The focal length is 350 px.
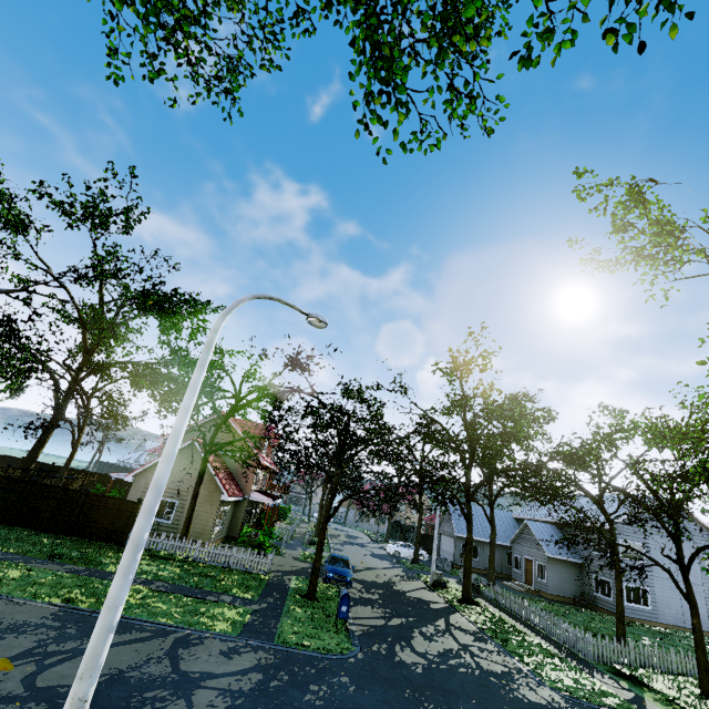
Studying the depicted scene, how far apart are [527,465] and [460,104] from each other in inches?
774

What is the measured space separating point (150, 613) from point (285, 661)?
5.19m

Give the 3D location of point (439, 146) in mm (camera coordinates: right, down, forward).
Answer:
(2844, -6972, 11898)

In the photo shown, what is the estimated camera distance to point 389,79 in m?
9.47

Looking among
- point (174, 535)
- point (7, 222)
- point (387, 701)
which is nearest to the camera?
point (387, 701)

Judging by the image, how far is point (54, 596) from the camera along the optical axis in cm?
1184

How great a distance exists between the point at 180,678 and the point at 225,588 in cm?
766

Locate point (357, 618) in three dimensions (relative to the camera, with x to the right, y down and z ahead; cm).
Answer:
(13, 1196, 1605)

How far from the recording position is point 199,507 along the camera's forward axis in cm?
2372

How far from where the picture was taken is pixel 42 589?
1241 cm

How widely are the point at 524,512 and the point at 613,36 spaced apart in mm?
45106

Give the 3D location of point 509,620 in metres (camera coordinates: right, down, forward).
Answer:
(8.93, 15.40, 20.48)

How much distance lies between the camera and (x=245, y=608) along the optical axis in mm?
14148

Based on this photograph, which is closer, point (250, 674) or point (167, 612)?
point (250, 674)

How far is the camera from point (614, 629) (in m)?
22.8

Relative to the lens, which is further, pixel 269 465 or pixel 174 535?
pixel 269 465

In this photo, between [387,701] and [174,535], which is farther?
[174,535]

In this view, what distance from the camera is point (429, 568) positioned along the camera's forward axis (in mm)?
33938

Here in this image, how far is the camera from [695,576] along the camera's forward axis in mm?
27500

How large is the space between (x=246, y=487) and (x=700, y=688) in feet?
89.4

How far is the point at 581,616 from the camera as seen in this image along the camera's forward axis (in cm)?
2491

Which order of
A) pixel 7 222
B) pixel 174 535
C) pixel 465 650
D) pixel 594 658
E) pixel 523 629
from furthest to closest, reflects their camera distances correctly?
pixel 7 222 → pixel 174 535 → pixel 523 629 → pixel 594 658 → pixel 465 650

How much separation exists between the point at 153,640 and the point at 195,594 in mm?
4488
